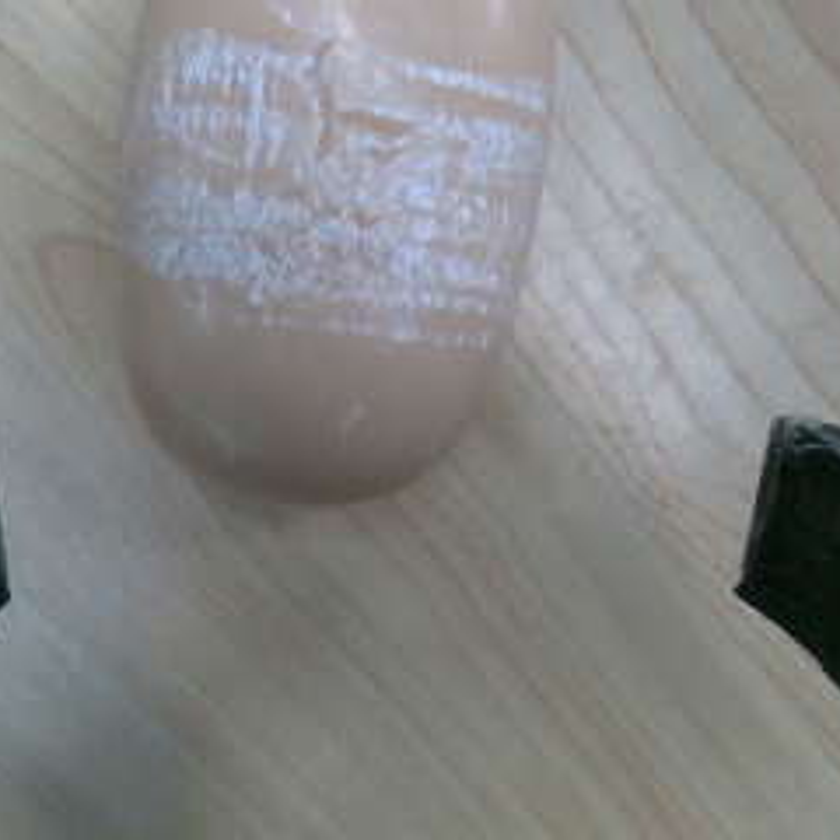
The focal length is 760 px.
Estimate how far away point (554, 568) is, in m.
0.138
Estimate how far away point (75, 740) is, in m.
0.140
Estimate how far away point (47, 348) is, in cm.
12.4
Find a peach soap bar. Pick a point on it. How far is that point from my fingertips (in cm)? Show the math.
Where the fingertips would meet: pixel (391, 463), depth ≈ 11.2 cm
Peach soap bar: pixel (337, 229), depth ≈ 9.4 cm
Forward = object depth − fingertip depth = 9.4 − 11.2 = -1.8 cm
Right of the fingertips ≈ -0.8 cm
Down from the fingertips ≈ -3.0 cm
Distance = √(forward² + right² + down²) = √((-1.8)² + (-0.8)² + (-3.0)²) = 3.6 cm
